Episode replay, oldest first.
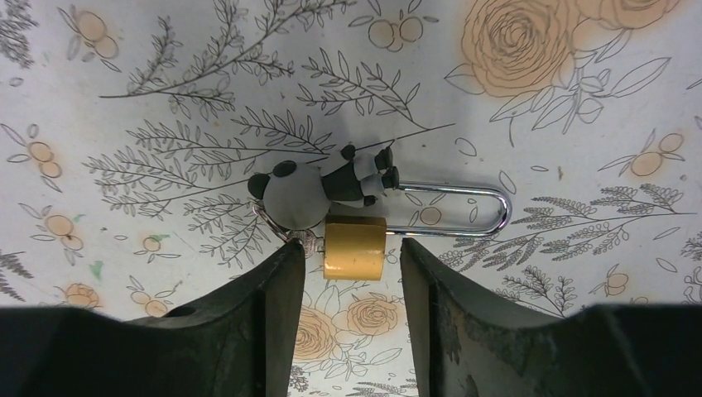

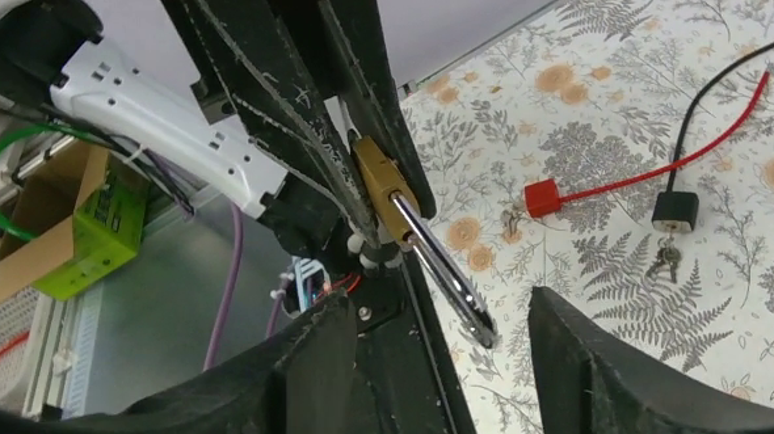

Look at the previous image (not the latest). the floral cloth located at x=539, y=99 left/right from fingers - 2.8 in right
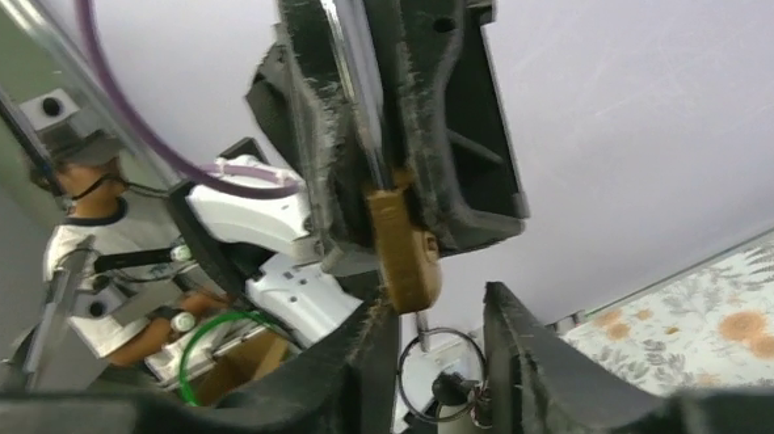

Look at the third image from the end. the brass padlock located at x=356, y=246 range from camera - 6.0 in
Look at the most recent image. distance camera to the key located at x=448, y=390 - 19.8 in
